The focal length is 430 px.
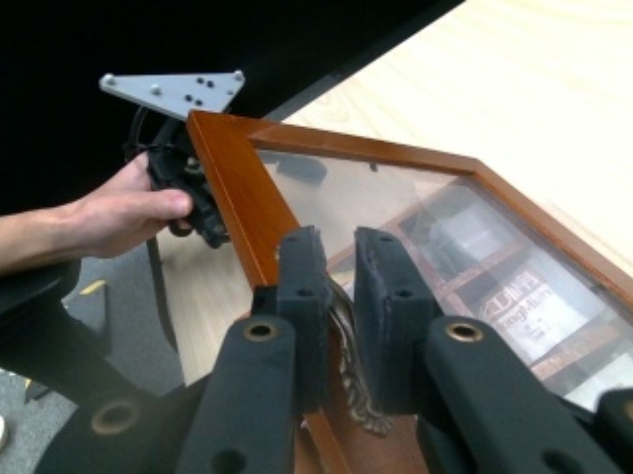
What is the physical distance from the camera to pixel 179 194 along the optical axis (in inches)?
11.98

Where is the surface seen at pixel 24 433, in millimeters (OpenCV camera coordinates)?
(-988, 667, 1395)

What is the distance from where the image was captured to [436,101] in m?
0.436

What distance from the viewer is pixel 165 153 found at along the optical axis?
30.4 cm

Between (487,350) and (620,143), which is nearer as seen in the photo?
(487,350)

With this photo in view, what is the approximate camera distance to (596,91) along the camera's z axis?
0.362 metres

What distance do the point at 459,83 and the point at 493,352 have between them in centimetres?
42.3

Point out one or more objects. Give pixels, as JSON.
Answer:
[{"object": "ornate metal clasp", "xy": [355, 380]}]

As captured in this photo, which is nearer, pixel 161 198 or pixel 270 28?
pixel 161 198

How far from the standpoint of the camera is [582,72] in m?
0.381

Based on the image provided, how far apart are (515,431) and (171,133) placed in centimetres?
28.6

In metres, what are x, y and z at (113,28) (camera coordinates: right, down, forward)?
(-0.359, -0.370, 0.740)

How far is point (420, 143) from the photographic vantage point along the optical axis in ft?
1.351

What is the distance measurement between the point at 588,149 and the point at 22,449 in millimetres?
1739

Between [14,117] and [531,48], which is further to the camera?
[14,117]

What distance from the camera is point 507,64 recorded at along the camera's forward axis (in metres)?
0.425

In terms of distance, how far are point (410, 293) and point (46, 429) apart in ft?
5.568

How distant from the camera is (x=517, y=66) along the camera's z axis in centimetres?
41.7
